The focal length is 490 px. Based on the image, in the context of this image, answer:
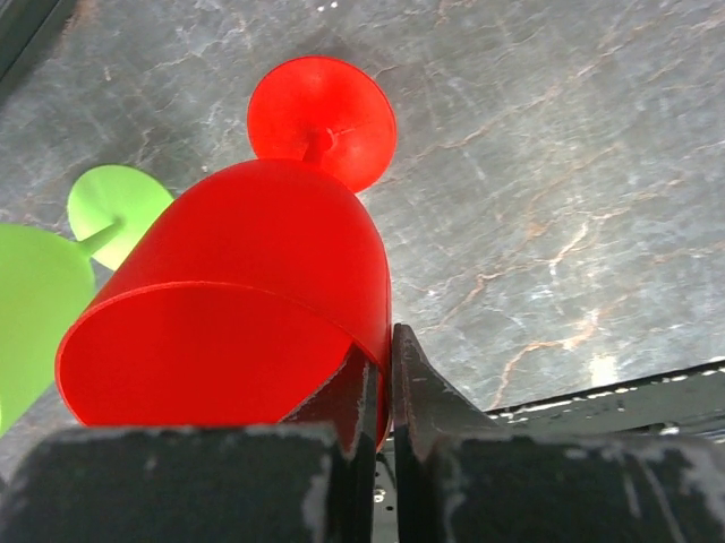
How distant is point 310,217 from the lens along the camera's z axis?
5.04 inches

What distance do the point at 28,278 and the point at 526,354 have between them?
0.290m

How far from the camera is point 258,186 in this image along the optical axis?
0.436 feet

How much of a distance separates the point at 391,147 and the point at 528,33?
0.101 m

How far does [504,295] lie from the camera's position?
32.3cm

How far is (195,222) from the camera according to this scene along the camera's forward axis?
0.121 metres

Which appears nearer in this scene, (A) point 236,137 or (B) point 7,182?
(A) point 236,137

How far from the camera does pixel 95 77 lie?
0.950ft

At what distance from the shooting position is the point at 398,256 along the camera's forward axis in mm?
319

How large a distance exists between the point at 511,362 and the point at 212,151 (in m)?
0.245

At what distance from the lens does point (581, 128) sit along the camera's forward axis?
274 millimetres

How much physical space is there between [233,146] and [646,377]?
32.3cm

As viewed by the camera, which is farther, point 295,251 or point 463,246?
point 463,246

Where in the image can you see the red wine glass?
(238, 293)

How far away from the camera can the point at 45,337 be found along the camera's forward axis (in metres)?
0.199

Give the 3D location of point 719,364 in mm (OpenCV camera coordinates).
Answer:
(257, 67, 332)

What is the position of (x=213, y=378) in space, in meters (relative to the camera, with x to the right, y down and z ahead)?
(-0.047, 0.034, 0.158)
